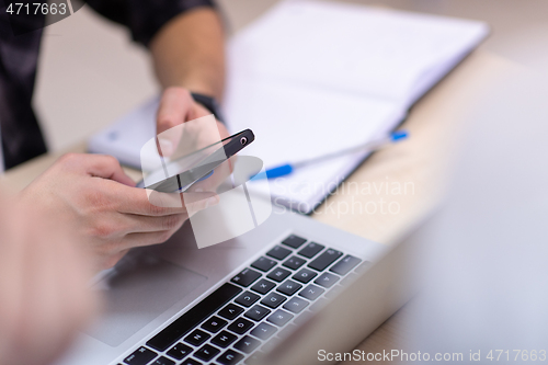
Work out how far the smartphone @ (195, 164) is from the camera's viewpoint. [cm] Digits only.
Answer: 59.0
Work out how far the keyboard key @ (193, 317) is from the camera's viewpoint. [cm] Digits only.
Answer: 57.3
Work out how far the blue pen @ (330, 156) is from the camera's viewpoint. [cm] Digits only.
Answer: 75.3
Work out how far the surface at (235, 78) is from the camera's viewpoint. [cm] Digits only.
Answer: 91.8
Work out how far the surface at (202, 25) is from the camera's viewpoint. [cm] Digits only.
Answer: 96.6
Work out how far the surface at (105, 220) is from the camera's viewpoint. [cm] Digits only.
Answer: 59.2
